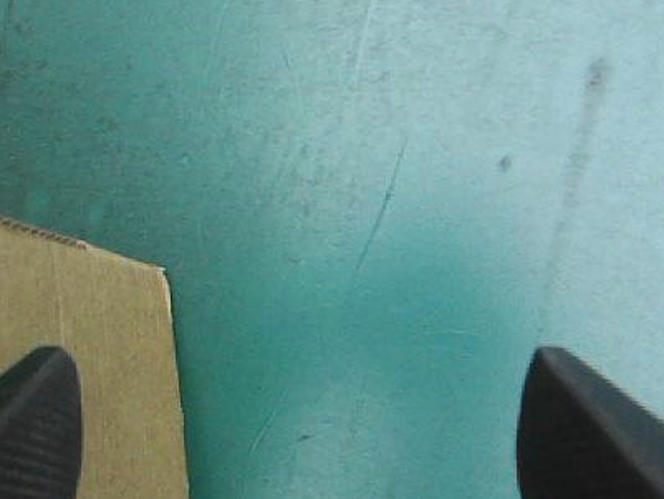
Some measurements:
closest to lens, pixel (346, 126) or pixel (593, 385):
pixel (593, 385)
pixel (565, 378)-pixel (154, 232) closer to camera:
pixel (565, 378)
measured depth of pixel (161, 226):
27 cm
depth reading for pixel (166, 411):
25 cm
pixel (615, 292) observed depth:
25 cm
